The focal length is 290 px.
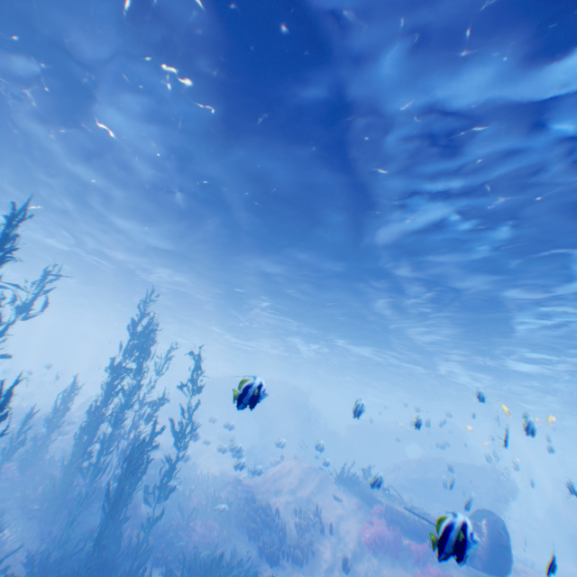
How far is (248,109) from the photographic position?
775 centimetres

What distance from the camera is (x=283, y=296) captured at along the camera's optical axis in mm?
19109

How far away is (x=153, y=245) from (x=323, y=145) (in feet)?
40.8

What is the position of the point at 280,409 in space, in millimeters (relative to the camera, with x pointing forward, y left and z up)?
(35469, 942, -14908)

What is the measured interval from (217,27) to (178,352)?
62.2m

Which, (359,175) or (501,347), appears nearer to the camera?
(359,175)

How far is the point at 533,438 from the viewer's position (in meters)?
53.1

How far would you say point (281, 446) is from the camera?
1590cm

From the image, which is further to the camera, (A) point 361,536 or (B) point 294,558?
(A) point 361,536

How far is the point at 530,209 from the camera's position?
27.9 ft

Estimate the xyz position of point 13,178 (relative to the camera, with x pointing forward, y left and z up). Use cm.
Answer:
(1370, 1303, 524)

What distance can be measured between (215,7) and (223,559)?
1610 cm

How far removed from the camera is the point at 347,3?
5.37 meters

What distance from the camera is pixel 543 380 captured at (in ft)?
73.0

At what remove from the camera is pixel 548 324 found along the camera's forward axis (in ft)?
46.8

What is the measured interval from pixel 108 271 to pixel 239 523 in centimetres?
1986

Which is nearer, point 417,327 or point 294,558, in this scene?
point 294,558

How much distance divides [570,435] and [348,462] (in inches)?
1354

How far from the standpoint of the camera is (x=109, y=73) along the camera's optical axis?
25.4 ft

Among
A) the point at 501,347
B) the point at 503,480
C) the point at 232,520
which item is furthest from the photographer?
the point at 503,480

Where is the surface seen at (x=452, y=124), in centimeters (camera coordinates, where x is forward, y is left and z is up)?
(688, -390, 390)

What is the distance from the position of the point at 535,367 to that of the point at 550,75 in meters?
21.1

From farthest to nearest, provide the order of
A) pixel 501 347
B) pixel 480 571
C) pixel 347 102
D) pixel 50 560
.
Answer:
pixel 501 347 → pixel 480 571 → pixel 50 560 → pixel 347 102
